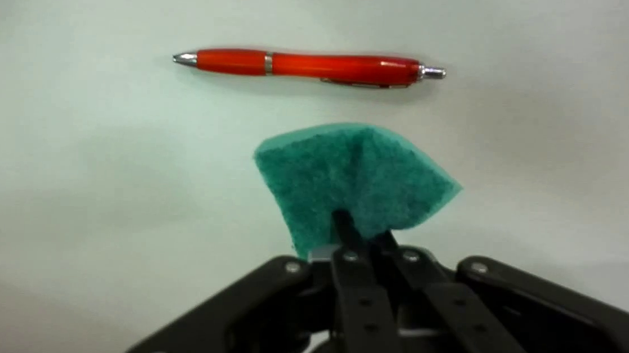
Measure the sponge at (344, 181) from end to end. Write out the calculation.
Physical span: about 5.9 cm
Edge pixels: (276, 201), (428, 157)
Span in the image = sqrt((428 - 276)^2 + (201 - 157)^2) = 158 px
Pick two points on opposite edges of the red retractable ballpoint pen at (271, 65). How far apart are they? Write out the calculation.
Physical span: about 13.7 cm
Edge pixels: (174, 61), (445, 74)
Span in the image = sqrt((445 - 174)^2 + (74 - 61)^2) = 271 px
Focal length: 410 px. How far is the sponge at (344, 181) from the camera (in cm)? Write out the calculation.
Depth = focal length * physical span / span in the image = 410 * 5.9 / 158 = 15.3 cm
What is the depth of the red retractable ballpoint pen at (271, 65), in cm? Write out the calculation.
Depth = focal length * physical span / span in the image = 410 * 13.7 / 271 = 20.7 cm
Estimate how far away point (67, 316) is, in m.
0.30
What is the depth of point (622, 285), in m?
0.22
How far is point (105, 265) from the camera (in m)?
0.28
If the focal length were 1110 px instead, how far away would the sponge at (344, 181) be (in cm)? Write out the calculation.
Depth = focal length * physical span / span in the image = 1110 * 5.9 / 158 = 41.4 cm
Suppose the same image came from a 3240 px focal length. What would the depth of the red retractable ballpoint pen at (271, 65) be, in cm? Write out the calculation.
Depth = focal length * physical span / span in the image = 3240 * 13.7 / 271 = 163.8 cm
